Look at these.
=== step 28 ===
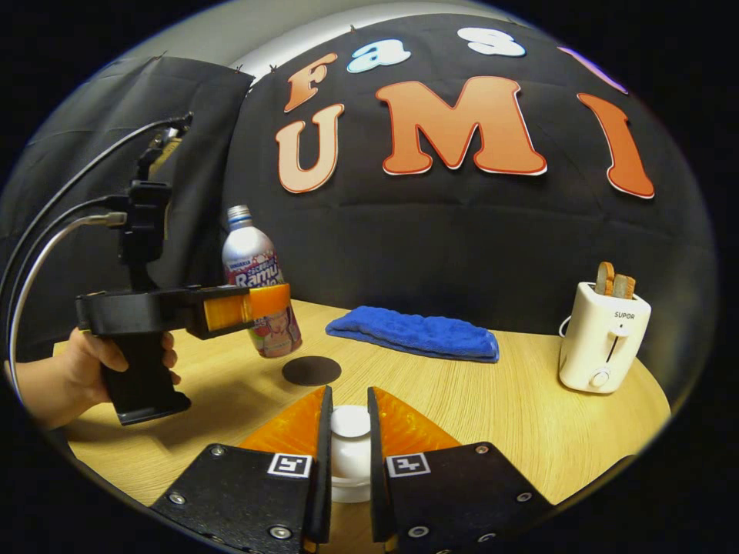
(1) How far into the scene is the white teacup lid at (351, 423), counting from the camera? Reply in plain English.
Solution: 103 mm from the camera.
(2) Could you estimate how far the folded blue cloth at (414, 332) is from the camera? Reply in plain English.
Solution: Depth: 435 mm.
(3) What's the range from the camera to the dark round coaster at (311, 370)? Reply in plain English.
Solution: Close to 344 mm.
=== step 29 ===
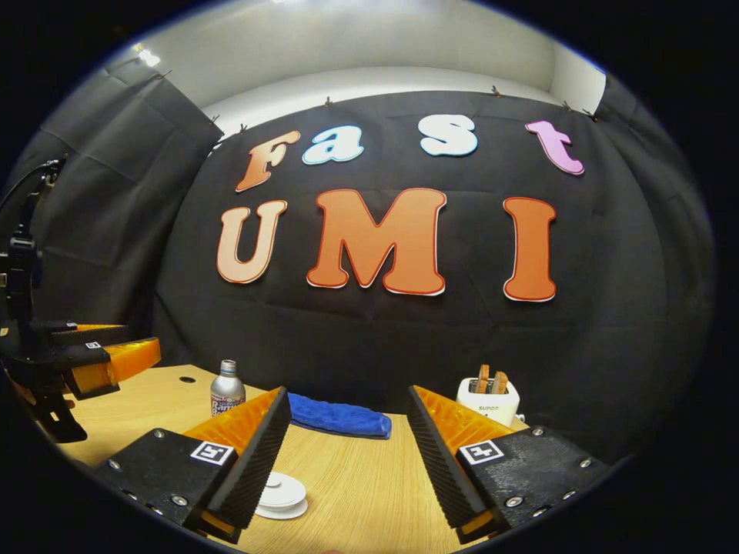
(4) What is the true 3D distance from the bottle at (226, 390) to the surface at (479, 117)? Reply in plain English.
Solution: It's about 1112 mm.
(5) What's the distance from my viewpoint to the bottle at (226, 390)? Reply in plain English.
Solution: 294 mm from the camera.
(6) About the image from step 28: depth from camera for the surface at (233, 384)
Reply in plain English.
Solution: 280 mm or so.
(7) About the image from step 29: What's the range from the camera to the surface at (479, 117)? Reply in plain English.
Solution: It's 636 mm away.
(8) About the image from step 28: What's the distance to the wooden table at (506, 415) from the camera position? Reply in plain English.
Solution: It's 212 mm away.
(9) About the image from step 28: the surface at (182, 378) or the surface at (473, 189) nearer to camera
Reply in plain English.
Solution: Should be the surface at (182, 378).
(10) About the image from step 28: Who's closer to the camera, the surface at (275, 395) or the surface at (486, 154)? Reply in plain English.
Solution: the surface at (275, 395)
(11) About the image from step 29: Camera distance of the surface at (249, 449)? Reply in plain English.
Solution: I'd say 66 mm.
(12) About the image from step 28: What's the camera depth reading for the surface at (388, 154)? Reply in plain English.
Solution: Its depth is about 499 mm.
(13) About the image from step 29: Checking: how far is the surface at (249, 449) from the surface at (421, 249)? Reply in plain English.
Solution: Close to 545 mm.
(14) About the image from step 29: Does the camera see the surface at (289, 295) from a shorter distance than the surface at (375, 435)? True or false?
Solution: False
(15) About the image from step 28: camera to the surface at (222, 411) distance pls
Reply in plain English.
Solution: 216 mm or so.
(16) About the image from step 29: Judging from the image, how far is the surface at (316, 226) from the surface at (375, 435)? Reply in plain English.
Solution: roughly 614 mm
